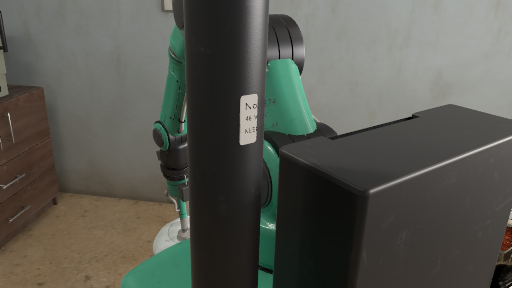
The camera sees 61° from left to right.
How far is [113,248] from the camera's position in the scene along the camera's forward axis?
8.055ft

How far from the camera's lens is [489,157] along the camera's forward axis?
0.371m

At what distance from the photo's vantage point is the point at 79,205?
2.890 meters

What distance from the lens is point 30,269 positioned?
7.418 feet

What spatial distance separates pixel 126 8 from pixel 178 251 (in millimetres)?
2277

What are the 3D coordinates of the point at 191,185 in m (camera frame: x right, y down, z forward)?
(-0.044, 0.028, 0.295)

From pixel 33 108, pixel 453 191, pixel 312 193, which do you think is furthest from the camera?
pixel 33 108

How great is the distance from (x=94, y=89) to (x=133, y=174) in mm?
608

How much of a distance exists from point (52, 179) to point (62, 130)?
33.1 centimetres

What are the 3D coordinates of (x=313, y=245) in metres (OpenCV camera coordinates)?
(0.043, 0.077, 0.328)

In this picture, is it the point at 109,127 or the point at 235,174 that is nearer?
the point at 235,174

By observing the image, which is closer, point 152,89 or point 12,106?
point 12,106

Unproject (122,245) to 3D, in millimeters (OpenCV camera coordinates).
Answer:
(-764, 581, 2485)

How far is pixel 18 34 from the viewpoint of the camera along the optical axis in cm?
267.9

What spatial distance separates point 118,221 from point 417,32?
6.811 ft

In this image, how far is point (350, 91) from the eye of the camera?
2495 millimetres

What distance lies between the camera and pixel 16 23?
2.655 meters

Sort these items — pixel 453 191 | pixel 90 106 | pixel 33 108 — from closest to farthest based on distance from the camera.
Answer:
pixel 453 191 < pixel 33 108 < pixel 90 106

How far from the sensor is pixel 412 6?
228.8 centimetres

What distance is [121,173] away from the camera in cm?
292.2

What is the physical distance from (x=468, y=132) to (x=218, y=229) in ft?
0.802

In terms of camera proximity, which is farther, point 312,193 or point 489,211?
point 489,211

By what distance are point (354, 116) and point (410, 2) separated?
68.0 centimetres
